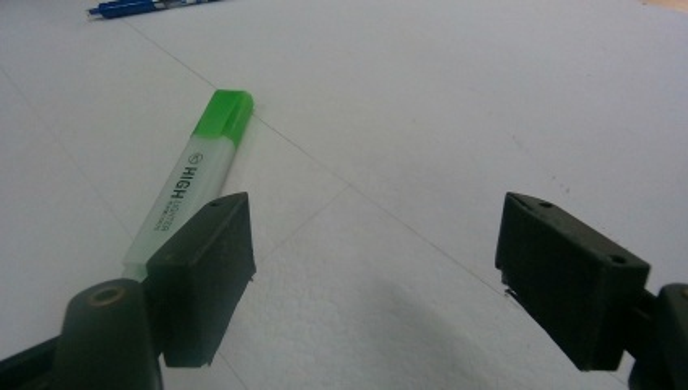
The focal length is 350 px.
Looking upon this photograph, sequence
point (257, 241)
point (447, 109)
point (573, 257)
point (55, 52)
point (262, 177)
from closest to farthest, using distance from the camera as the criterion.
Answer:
point (573, 257), point (257, 241), point (262, 177), point (447, 109), point (55, 52)

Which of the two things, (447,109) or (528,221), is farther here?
(447,109)

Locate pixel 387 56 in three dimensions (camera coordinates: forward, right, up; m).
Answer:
(0.250, 0.031, 0.098)

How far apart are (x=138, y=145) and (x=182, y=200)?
0.071 meters

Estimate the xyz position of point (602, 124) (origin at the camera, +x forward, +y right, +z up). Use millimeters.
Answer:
(204, 151, 41)

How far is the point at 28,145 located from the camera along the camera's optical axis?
0.205m

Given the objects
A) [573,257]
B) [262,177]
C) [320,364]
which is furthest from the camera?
[262,177]

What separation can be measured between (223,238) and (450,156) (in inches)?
5.68

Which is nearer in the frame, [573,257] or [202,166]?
[573,257]

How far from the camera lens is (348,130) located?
0.205 meters

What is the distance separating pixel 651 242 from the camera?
0.158 meters

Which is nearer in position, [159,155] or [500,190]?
[500,190]

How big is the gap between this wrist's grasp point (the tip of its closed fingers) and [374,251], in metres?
0.050

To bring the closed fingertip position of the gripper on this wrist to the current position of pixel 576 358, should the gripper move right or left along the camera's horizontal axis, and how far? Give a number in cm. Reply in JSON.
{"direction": "right", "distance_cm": 3.9}

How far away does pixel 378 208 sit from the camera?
17.2cm

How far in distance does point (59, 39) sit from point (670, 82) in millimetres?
441

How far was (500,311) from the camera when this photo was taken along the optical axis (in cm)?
14.1

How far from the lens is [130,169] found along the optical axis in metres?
0.192

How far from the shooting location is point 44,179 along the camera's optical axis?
0.189 metres

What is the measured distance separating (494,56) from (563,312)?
0.219 metres

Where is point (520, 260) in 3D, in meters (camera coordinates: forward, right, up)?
(0.088, 0.044, -0.017)

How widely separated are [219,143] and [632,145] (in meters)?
0.223

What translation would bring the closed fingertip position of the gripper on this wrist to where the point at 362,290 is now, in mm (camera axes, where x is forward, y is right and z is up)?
(35, -1, -33)

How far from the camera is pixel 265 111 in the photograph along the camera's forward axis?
217 millimetres

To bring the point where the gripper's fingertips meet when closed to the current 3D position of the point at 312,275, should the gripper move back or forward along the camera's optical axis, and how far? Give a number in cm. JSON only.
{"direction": "forward", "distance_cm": 4.0}

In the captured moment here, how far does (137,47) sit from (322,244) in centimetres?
22.5

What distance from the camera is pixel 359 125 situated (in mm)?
207
